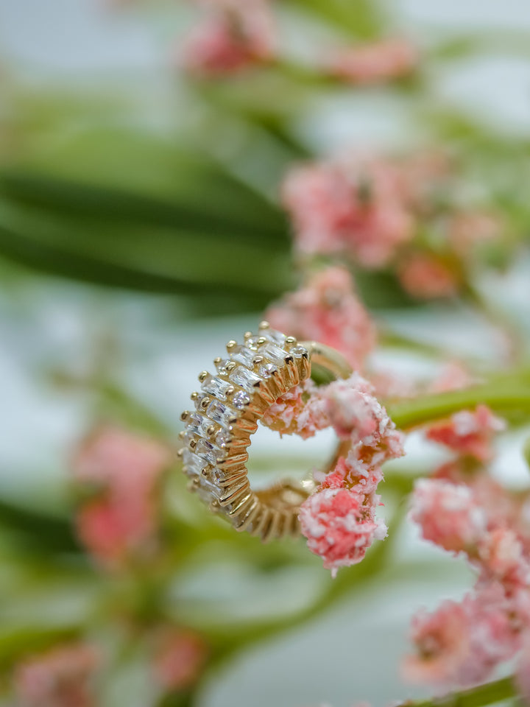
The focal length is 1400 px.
Operator: In this picture, how far from the camera is the gold ring at (241, 420)?
Robot: about 12.5 centimetres
Operator: In this picture, how far from the camera is the flower cluster at (350, 475)?
Robot: about 11.9 centimetres
Operator: In this picture, how far from the camera is the surface at (356, 532)?
Robot: about 11.7 centimetres
Operator: In this picture, how far from the camera is the surface at (201, 465)?
Robot: about 12.9 centimetres
Operator: In this picture, how far from the camera is the surface at (347, 503)?
Robot: about 11.8 centimetres
Operator: In this picture, how far from the camera is the surface at (271, 378)?
Robot: about 12.4 centimetres
Operator: The surface at (271, 378) is how far from the flower cluster at (350, 475)?
Robot: about 1.2 centimetres
